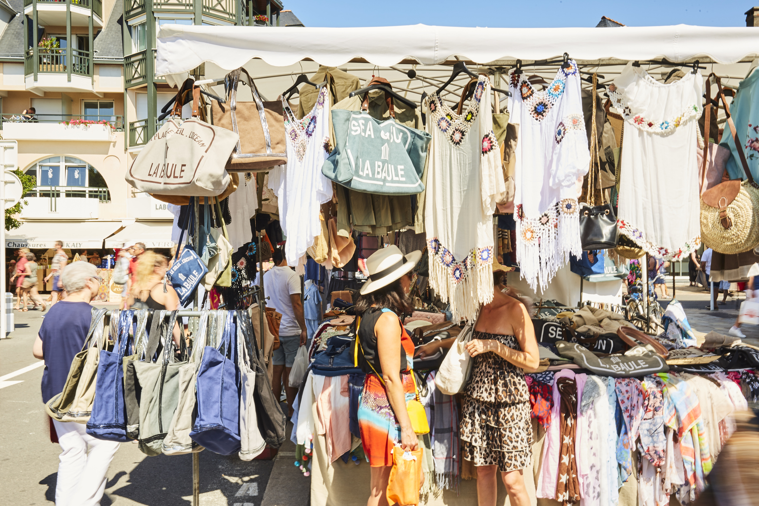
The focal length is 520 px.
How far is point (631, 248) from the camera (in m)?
3.662
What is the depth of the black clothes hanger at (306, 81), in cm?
359.2
